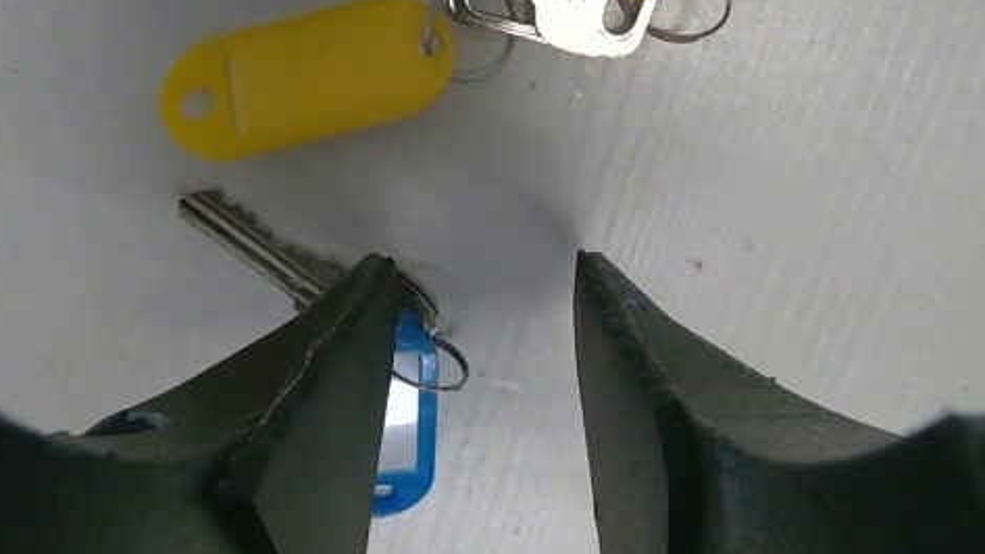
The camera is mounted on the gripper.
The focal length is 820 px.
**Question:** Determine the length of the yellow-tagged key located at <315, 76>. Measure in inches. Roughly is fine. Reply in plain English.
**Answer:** In the real world, the longest dimension of the yellow-tagged key located at <315, 76> is about 2 inches.

